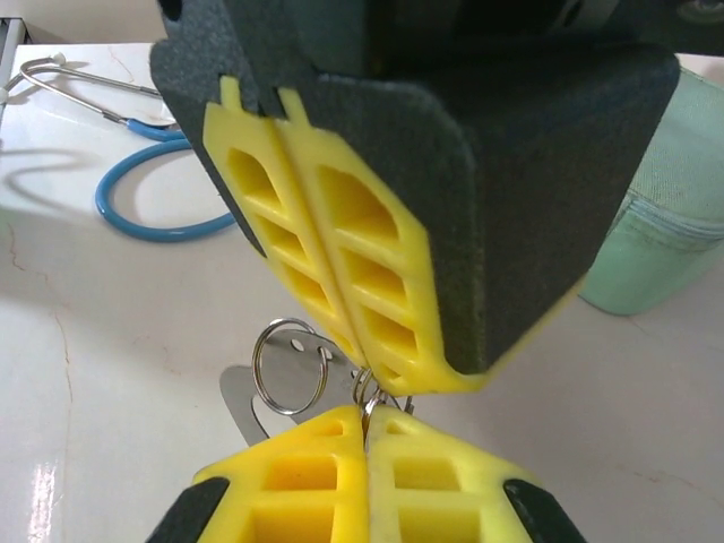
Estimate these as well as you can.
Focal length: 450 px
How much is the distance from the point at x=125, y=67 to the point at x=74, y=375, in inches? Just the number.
14

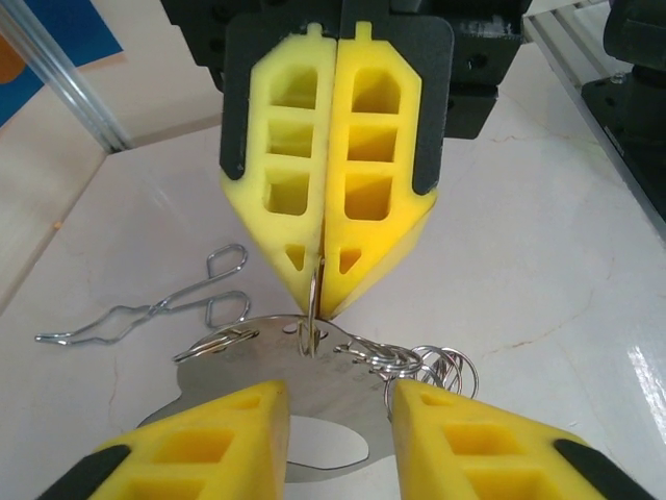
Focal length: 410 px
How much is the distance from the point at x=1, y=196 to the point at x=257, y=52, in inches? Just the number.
26

